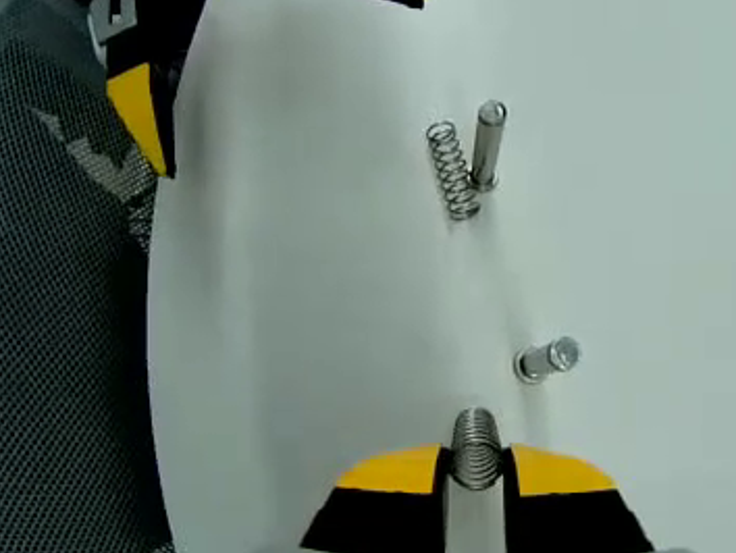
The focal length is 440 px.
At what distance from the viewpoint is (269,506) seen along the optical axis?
0.627ft

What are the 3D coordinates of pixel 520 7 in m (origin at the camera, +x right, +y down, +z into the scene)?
(0.096, -0.185, 0.247)

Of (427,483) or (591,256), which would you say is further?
(591,256)

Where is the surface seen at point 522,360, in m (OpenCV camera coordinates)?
(0.066, 0.038, 0.181)

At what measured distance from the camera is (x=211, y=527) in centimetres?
19.2

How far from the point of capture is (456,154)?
21.5 centimetres

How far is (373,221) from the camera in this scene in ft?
0.72

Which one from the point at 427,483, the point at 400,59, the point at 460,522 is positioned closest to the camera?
the point at 427,483

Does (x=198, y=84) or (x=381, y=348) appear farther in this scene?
(x=198, y=84)

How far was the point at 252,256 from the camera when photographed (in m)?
0.23

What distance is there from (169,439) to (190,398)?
2.8 centimetres

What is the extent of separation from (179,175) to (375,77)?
0.13m

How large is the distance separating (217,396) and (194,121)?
0.548 feet

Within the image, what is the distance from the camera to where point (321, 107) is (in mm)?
244

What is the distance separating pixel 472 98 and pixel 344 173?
8.5 centimetres

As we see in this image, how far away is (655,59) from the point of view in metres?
0.22

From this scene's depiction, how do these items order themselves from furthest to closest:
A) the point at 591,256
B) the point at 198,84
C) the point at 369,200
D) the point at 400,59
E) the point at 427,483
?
the point at 198,84 > the point at 400,59 > the point at 369,200 > the point at 591,256 > the point at 427,483

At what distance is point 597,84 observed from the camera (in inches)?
8.72

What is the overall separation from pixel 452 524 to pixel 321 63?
0.874 ft

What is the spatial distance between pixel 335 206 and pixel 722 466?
245 mm

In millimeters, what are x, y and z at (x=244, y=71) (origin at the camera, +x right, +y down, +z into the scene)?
(-89, -131, 263)

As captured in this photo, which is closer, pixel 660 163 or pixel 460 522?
pixel 460 522

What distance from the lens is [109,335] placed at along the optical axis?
0.761 ft
